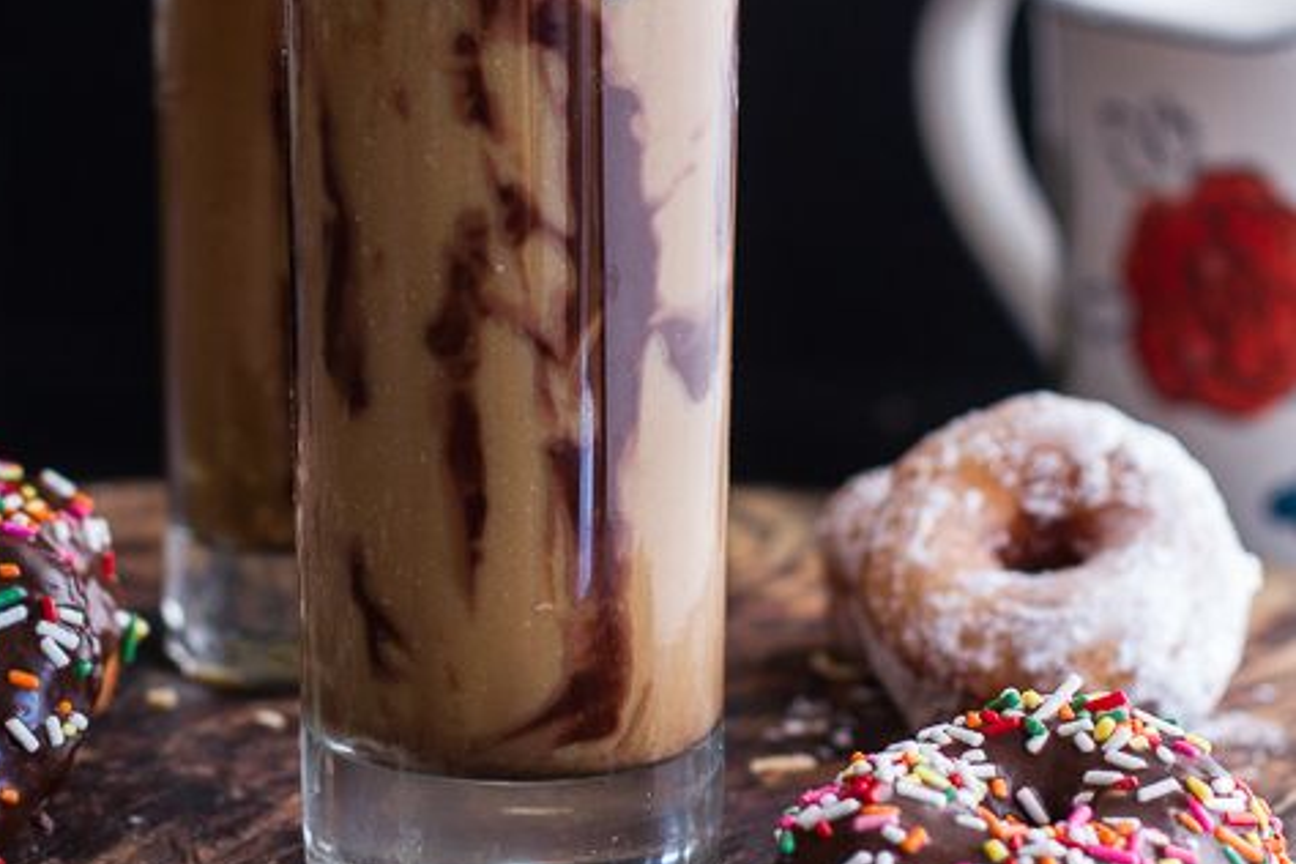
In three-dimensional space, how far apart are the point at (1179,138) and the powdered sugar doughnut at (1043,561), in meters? ~0.109 meters
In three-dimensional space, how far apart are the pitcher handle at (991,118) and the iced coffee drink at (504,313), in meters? ~0.235 meters
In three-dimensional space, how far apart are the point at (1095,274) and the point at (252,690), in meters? ~0.162 meters
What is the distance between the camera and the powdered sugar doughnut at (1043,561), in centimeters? ~60.5 centimeters
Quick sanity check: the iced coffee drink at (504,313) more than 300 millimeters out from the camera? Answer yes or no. Yes
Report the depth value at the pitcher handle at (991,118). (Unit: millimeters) ~742 millimeters
